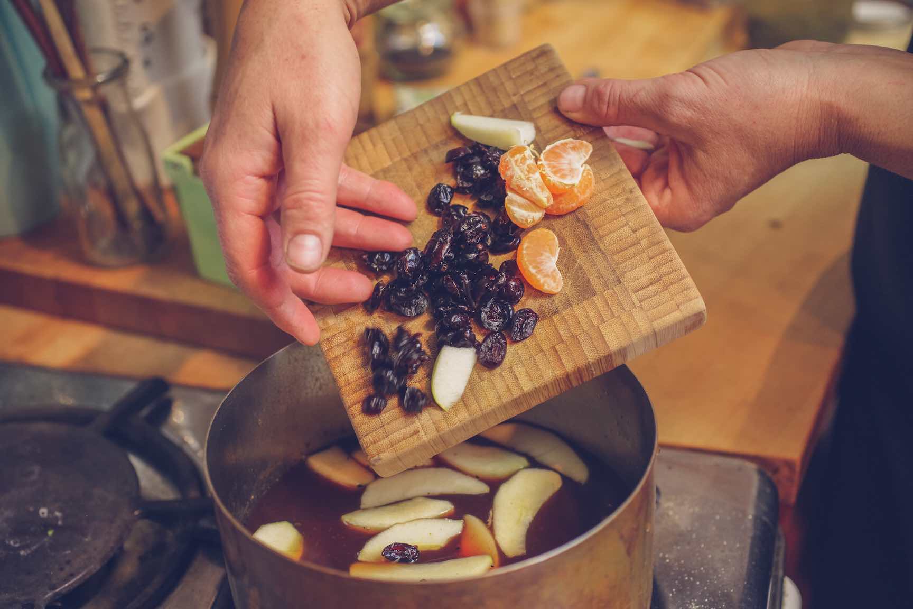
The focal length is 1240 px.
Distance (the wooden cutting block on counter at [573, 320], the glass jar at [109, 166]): 0.44 m
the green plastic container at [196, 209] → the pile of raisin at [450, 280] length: 0.30 m
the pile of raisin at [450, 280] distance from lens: 0.70 m
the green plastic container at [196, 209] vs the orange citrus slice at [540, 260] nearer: the orange citrus slice
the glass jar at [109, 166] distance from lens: 0.95 m
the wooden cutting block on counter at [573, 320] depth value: 0.69 m
